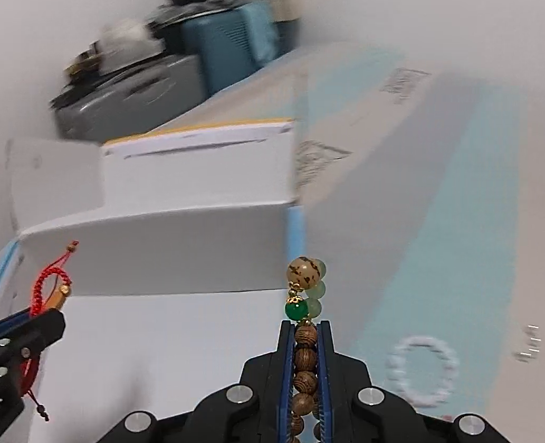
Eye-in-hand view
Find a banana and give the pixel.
I can't answer that: there isn't a banana in the photo.
Locate the striped bed and estimate the distance from the camera (millimeters).
484,225, 407 millimeters
